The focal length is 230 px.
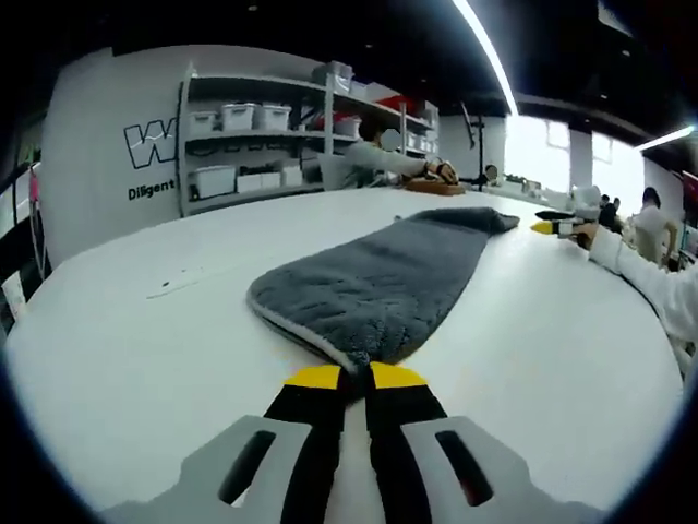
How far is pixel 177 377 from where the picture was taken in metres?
0.104

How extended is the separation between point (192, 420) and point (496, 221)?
53.3 centimetres

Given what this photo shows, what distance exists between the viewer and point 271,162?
2461 mm

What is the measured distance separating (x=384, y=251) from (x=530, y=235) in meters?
0.415

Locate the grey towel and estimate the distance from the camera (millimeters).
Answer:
(382, 286), 197 millimeters

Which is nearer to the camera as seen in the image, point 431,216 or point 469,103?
point 431,216

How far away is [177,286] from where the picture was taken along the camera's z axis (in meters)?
0.214

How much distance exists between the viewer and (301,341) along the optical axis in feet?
0.477

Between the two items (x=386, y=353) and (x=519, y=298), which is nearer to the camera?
(x=386, y=353)

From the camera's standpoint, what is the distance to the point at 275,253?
310 mm

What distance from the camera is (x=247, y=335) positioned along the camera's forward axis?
6.00 inches

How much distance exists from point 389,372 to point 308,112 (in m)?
3.206

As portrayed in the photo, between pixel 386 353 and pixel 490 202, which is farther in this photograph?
pixel 490 202

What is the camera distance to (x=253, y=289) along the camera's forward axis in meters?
0.198

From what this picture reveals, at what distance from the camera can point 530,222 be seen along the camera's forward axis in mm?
577

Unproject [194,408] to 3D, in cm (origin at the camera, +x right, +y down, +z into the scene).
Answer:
(-8.8, 8.3, 8.7)

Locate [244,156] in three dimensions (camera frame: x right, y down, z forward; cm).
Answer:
(-120.0, -116.7, 219.4)

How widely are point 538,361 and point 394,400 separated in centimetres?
12.0
